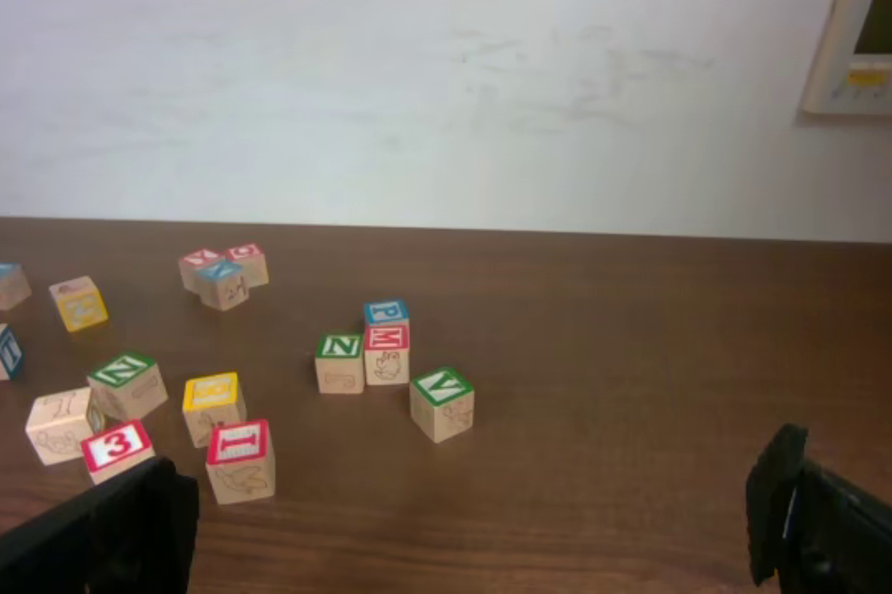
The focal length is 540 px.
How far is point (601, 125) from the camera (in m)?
0.558
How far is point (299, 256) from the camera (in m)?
0.559
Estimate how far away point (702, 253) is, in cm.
57.9
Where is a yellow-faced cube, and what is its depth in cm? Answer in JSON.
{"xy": [78, 301], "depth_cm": 43.1}
